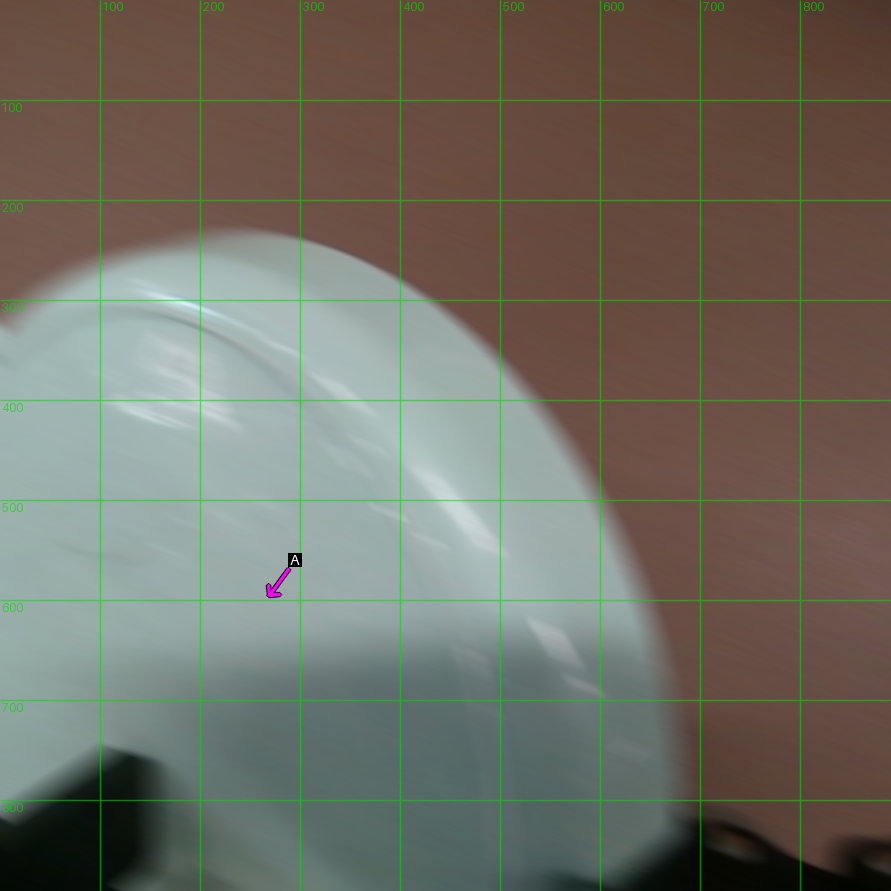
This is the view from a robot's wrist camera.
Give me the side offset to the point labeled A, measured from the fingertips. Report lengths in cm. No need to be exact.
Left: 1 cm

